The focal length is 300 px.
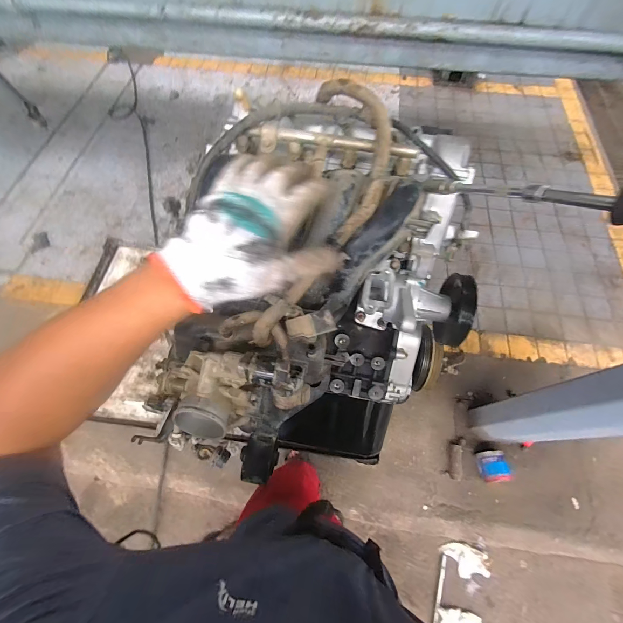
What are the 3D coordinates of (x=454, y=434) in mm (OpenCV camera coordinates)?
(680, 588, 1411)

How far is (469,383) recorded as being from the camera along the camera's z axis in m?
1.52

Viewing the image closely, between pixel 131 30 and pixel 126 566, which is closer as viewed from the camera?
pixel 126 566

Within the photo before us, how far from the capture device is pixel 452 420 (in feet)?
4.70

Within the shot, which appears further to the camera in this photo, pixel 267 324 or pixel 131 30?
pixel 131 30

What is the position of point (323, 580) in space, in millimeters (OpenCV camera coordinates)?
(13, 286, 315)

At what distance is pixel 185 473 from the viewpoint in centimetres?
139.0

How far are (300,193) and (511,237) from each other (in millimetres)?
2298

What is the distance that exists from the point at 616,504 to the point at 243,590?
5.824 feet

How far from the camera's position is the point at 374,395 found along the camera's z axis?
0.50 m

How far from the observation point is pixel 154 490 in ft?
4.57

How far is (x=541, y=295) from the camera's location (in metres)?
1.79

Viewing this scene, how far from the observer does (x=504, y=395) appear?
1.48m

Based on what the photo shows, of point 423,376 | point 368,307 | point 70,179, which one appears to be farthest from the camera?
point 70,179

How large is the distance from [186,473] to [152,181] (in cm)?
187.9

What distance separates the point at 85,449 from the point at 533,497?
6.650 ft

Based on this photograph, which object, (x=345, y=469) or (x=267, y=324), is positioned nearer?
(x=267, y=324)

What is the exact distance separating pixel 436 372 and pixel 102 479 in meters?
1.67

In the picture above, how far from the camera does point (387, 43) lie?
57.5 centimetres

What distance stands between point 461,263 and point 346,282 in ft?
5.80

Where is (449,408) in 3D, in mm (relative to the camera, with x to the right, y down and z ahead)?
(678, 480, 1459)

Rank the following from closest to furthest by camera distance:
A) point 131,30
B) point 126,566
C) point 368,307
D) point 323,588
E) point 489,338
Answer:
point 126,566, point 323,588, point 368,307, point 131,30, point 489,338

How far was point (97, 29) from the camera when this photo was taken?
608 mm
